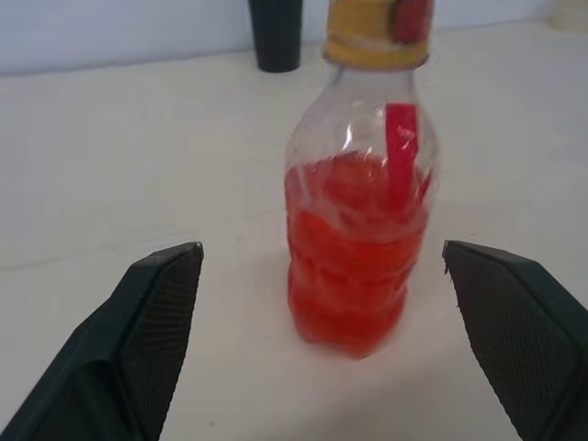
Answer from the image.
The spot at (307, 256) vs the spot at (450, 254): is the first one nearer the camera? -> No
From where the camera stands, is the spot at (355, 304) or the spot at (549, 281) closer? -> spot at (549, 281)
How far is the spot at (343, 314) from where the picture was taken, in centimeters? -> 15.9
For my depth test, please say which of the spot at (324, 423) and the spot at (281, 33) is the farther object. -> spot at (281, 33)
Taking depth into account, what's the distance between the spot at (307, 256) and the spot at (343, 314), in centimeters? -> 3.2
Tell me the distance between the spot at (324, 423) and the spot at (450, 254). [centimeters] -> 9.1
